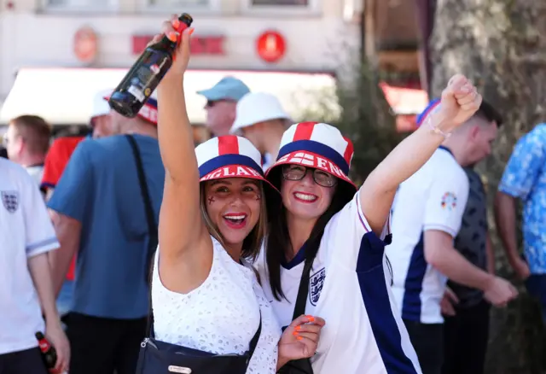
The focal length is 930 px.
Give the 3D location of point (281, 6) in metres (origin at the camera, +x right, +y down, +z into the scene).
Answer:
(0.13, -2.85, 14.73)

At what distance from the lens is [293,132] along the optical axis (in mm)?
3367

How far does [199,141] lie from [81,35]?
302cm

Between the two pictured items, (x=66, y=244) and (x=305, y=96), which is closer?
(x=66, y=244)

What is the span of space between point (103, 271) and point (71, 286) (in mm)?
1403

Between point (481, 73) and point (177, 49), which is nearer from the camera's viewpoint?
point (177, 49)

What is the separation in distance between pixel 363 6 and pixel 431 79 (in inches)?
253

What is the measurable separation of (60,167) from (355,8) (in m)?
8.70

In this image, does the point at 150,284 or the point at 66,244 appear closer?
the point at 150,284

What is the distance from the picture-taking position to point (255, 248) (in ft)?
10.9

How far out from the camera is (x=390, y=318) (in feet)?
10.1

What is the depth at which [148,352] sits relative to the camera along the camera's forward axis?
2742mm

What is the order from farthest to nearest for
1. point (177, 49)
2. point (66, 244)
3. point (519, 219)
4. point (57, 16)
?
point (57, 16) → point (519, 219) → point (66, 244) → point (177, 49)

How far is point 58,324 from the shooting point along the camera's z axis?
162 inches

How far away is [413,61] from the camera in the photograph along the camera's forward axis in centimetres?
1605

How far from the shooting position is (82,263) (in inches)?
187

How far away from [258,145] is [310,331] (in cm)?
279

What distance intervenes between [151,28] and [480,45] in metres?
8.52

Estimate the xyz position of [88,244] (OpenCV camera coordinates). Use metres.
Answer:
(-0.94, 0.29, 4.73)

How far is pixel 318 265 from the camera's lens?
314cm

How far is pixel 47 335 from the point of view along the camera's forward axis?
406 cm

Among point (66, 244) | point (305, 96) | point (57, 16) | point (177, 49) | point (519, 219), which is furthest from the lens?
point (57, 16)

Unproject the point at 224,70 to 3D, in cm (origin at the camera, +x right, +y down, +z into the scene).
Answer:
(-74, -180, 1440)
